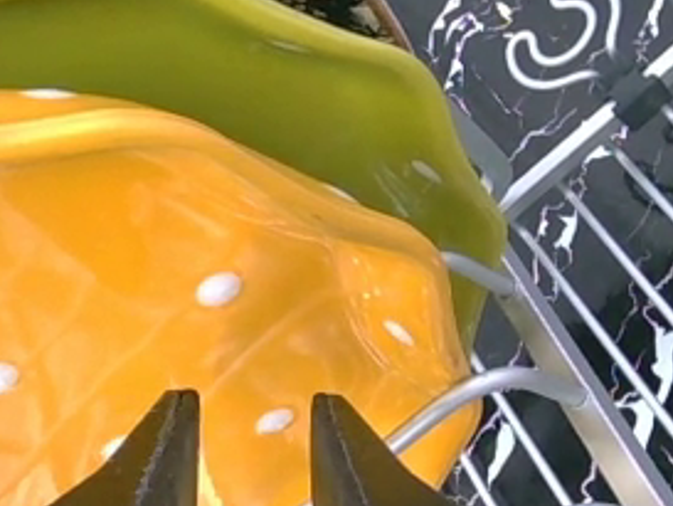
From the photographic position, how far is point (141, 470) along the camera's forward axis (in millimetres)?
105

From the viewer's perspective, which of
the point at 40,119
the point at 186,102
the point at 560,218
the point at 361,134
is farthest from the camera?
the point at 560,218

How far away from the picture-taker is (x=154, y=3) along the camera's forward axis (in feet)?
0.44

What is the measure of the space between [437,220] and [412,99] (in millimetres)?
33

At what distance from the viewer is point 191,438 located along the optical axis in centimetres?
13.6

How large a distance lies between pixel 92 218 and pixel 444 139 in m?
0.06

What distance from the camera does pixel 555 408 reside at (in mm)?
412

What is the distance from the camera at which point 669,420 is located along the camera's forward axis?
14.95 inches

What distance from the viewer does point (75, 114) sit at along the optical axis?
0.409 feet

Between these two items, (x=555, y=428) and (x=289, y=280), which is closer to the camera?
(x=289, y=280)

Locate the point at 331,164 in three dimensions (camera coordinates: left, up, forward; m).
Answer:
(0.001, 0.016, 0.173)

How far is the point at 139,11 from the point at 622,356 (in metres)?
0.31

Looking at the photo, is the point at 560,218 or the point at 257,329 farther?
the point at 560,218

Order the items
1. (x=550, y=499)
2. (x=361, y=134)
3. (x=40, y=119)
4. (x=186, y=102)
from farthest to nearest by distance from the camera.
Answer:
(x=550, y=499) > (x=361, y=134) > (x=186, y=102) > (x=40, y=119)

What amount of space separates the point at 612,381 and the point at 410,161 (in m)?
0.26

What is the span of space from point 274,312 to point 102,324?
3.1 cm

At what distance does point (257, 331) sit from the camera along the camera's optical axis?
6.96 inches

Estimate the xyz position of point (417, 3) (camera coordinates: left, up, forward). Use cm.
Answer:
(-4.4, 13.6, 54.0)

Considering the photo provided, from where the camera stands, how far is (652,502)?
173mm

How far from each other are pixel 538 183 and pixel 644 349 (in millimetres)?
83

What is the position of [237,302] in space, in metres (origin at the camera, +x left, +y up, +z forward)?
(0.018, -0.009, 0.170)

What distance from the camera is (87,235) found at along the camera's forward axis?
14.6 cm
